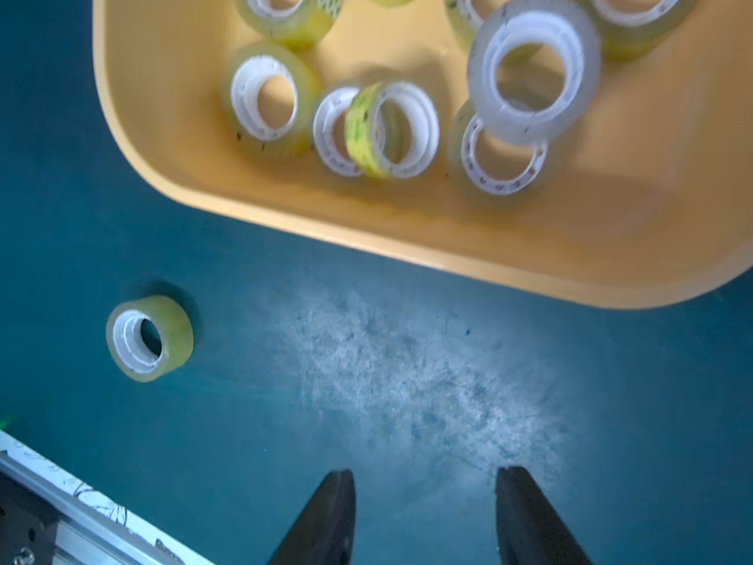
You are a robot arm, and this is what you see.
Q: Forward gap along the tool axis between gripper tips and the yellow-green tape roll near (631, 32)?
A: 10.9 cm
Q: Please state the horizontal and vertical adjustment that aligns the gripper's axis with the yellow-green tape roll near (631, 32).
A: 8.0 cm right, 10.2 cm up
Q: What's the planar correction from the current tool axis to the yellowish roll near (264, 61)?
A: 7.3 cm left, 9.4 cm up
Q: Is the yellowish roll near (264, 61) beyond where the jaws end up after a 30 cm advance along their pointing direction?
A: nope
